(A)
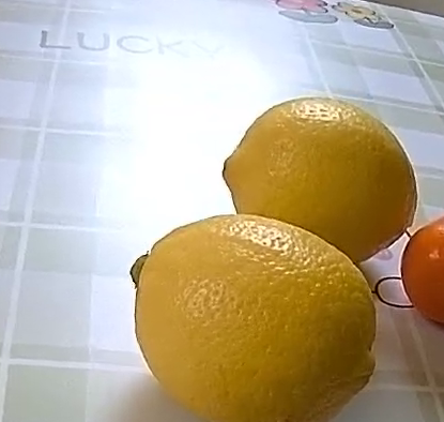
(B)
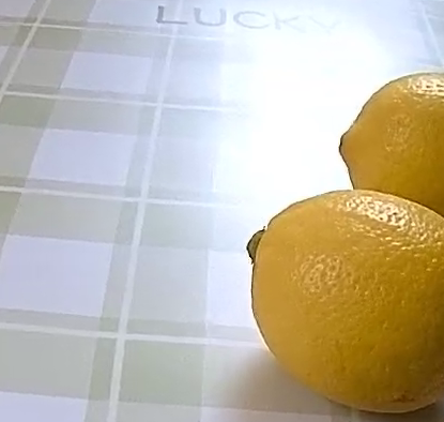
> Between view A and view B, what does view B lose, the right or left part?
right
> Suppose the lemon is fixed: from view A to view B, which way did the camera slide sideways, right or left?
left
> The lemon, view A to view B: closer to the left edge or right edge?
right edge
